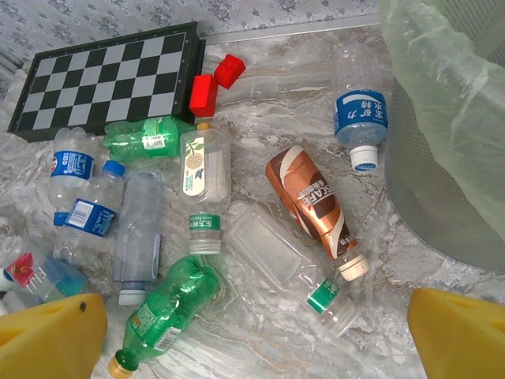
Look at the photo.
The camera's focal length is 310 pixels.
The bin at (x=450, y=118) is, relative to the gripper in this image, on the right.
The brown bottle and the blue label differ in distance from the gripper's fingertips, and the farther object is the blue label.
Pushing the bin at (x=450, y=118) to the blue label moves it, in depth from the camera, farther
